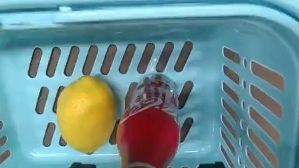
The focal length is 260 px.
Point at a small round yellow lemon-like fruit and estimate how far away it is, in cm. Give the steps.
Location: (85, 114)
Opposite edges: (74, 148), (97, 78)
Size in pixels = √((97 - 74)² + (148 - 78)²) = 74 px
Physical size ≈ 8.0 cm
Distance from the camera = focal length × physical size / size in pixels = 260 × 8.0 / 74 = 28.1 cm
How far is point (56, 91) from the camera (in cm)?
31.5
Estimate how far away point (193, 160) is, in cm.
33.1
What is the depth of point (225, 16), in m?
0.125
